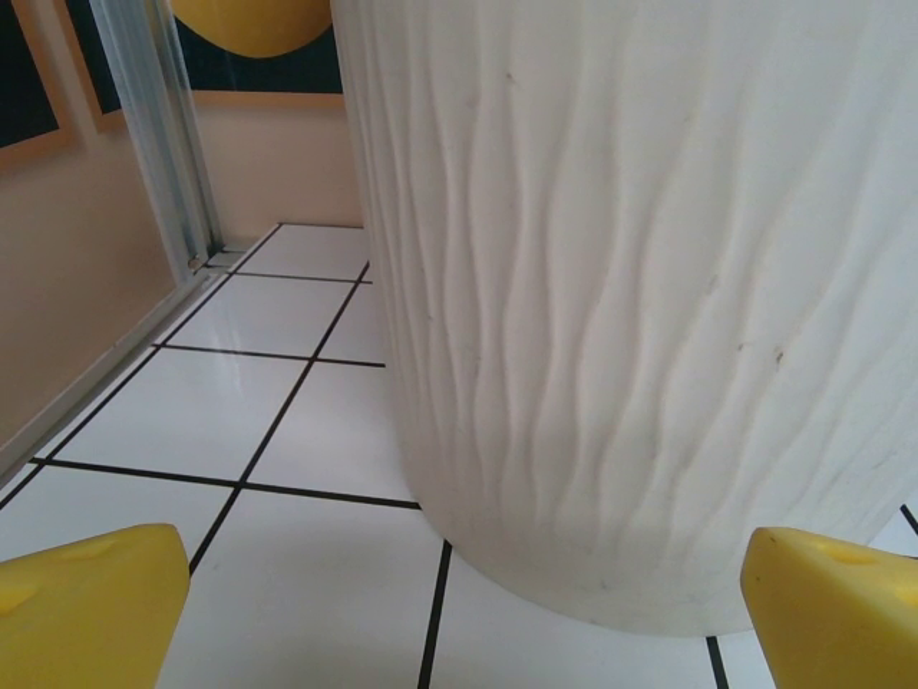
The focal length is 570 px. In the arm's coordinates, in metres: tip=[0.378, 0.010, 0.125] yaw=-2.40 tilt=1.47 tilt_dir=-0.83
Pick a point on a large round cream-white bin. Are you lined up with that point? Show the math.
Large round cream-white bin: at (641, 207)
Spot straight below the gripper: below the image
Gap right in the image ≈ 0.036 m
Gap up in the image ≈ 0.053 m
Image right, in the arm's axes = (cos(yaw), sin(yaw)) = (cos(-2.40), sin(-2.40)) = (-0.737, -0.675)
Image up, in the arm's axes = (-sin(yaw), cos(yaw)) = (0.675, -0.737)
Move = gap right × image right + gap up × image up = 0.036 × (-0.737, -0.675) + 0.053 × (0.675, -0.737) = (0.009, -0.063) m
Goal = tip + move = (0.378, 0.010) + (0.009, -0.063) = (0.387, -0.053) m
Distance to move = √(0.009² + (-0.063)²) = 0.064 m
Lined up (within 0.02 m)? 0.064 ≥ 0.02, so no
